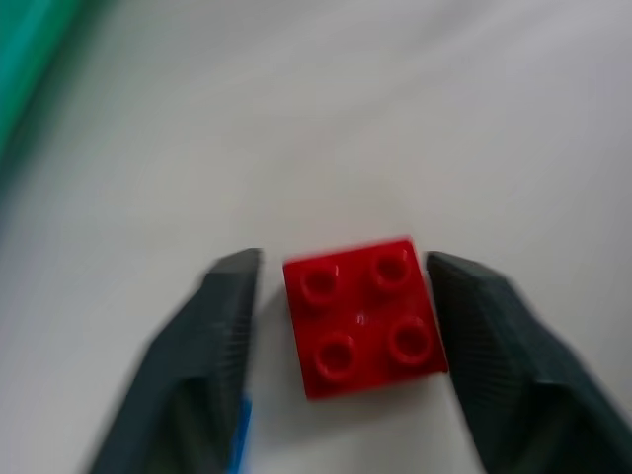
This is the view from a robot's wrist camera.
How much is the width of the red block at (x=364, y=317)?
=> roughly 0.033 m
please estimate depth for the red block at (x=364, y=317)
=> roughly 0.093 m
